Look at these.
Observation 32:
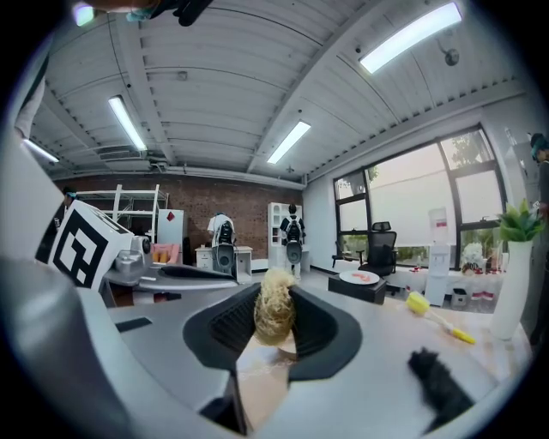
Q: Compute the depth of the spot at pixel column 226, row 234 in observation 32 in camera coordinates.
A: 2.23 meters
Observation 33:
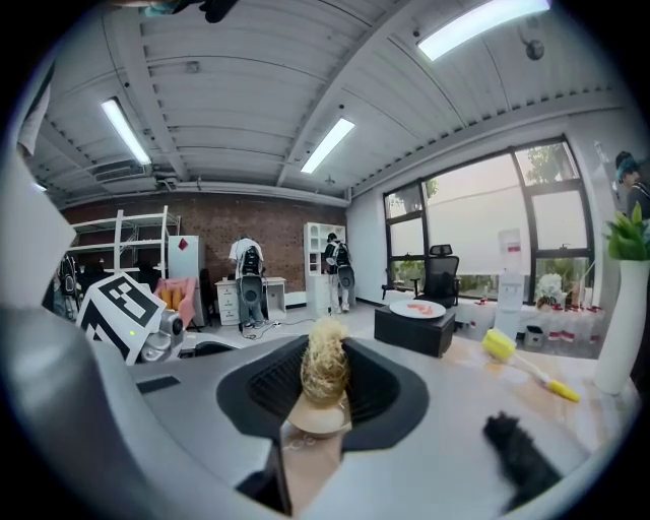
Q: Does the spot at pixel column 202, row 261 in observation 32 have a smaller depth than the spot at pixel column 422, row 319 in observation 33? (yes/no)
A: no
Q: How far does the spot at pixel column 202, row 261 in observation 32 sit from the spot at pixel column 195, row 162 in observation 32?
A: 2.58 meters
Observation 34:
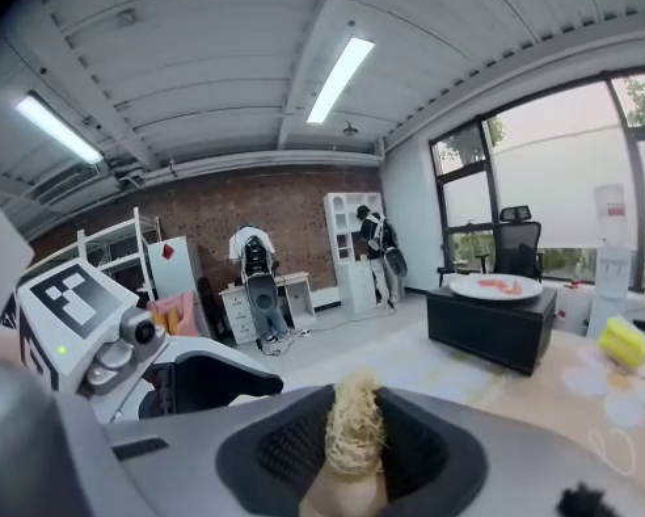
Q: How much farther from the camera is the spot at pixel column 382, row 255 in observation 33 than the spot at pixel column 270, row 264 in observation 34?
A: 1.10 meters
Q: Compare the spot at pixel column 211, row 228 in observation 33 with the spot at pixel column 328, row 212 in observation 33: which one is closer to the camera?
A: the spot at pixel column 211, row 228 in observation 33
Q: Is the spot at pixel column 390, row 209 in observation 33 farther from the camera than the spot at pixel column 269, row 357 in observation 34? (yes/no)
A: yes
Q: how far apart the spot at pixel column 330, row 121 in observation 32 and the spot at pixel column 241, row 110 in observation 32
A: 1.51 meters
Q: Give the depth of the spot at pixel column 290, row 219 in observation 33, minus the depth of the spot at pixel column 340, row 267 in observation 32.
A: 0.57 meters
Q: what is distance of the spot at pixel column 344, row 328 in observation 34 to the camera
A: 2.52 meters
